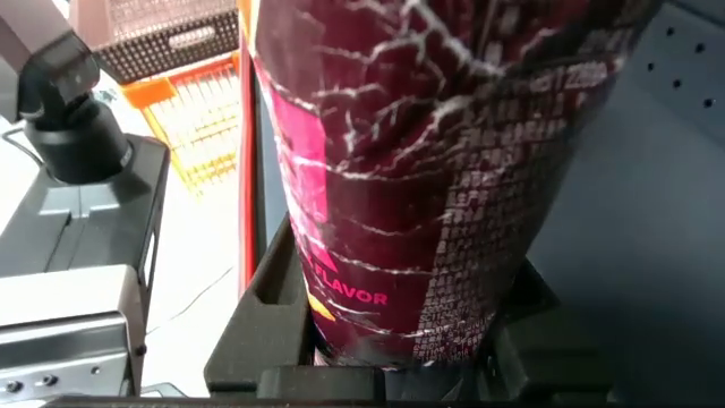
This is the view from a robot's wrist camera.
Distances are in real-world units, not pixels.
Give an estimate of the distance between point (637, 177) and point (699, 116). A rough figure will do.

From point (637, 177) to point (699, 116) it is 0.07 m.

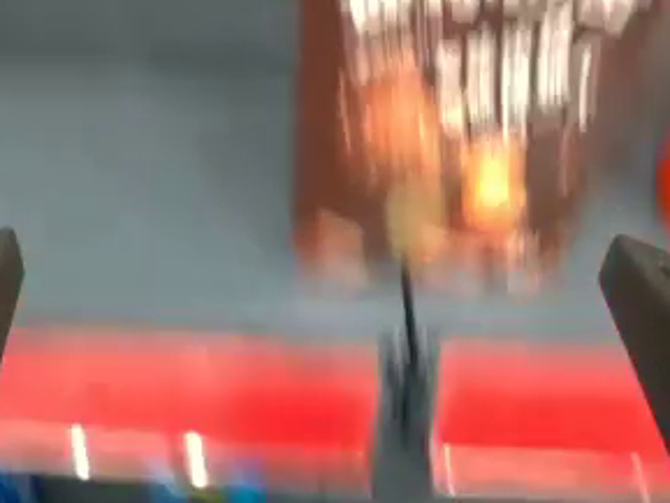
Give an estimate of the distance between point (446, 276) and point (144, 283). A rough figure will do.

From point (446, 276) to point (144, 283) it is 0.10 m.

